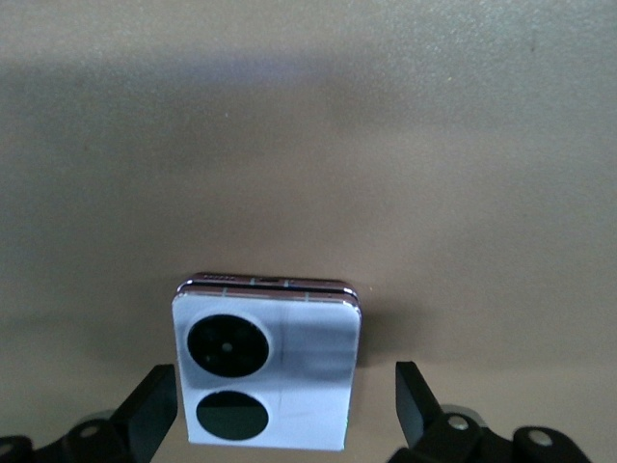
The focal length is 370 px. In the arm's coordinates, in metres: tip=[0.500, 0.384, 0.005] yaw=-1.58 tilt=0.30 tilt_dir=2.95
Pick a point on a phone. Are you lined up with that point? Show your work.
Phone: pixel (266, 344)
Where the gripper would land: (286, 368)
Gap right in the picture ≈ -0.005 m
Gap up in the picture ≈ 0.026 m
Picture right, in the arm's axes = (cos(yaw), sin(yaw)) = (cos(-1.58), sin(-1.58)) = (-0.009, -1.000)
Picture up, in the arm's axes = (-sin(yaw), cos(yaw)) = (1.000, -0.009)
Move = gap right · picture right + gap up · picture up = -0.005 · (-0.009, -1.000) + 0.026 · (1.000, -0.009) = (0.026, 0.005) m
Goal = tip + move = (0.500, 0.384) + (0.026, 0.005) = (0.526, 0.389) m
Length of the move = √(0.026² + 0.005²) = 0.026 m
Lined up (within 0.02 m)? 0.026 ≥ 0.02, so no
